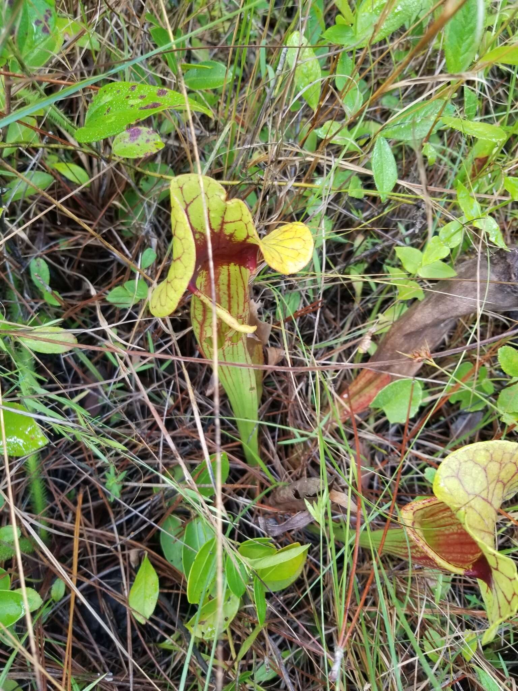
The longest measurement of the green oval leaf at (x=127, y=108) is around 0.066 m.
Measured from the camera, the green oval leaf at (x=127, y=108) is 0.326 m away.
